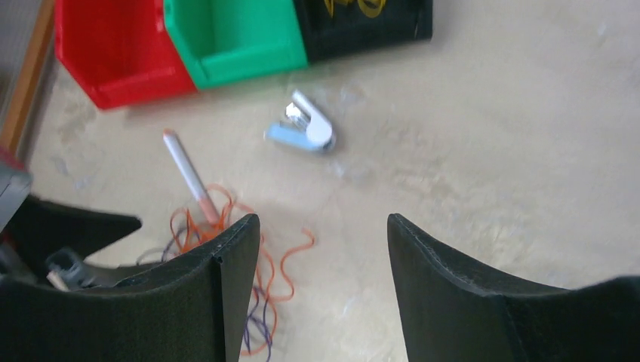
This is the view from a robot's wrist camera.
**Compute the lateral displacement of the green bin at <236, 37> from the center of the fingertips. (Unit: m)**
For the green bin at <236, 37>: 0.101 m to the left.

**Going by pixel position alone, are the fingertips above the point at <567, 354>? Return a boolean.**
True.

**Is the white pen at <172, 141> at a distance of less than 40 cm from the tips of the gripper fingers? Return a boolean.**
true

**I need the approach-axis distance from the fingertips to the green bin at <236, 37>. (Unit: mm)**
Approx. 284 mm.

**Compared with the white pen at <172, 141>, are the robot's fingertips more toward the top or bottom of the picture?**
The robot's fingertips are closer to the bottom edge than the white pen at <172, 141>.

